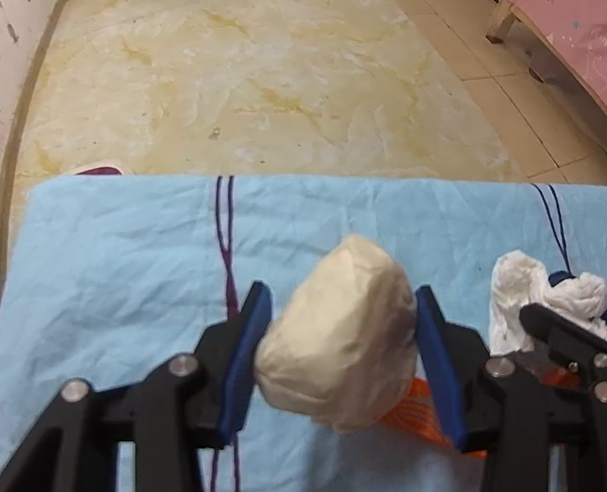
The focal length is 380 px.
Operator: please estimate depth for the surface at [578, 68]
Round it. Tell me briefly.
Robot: 105 centimeters from the camera.
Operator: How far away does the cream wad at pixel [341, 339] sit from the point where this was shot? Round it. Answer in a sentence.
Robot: I'd say 9 centimeters.
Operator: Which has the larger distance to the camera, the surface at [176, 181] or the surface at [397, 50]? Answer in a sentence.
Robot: The farther one is the surface at [397, 50].
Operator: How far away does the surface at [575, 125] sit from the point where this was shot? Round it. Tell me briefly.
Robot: Roughly 126 centimeters.
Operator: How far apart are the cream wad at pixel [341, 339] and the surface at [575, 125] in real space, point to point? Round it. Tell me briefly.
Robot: 173 centimeters
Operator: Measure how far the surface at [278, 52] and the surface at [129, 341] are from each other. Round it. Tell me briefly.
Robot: Around 142 centimeters, point to point.
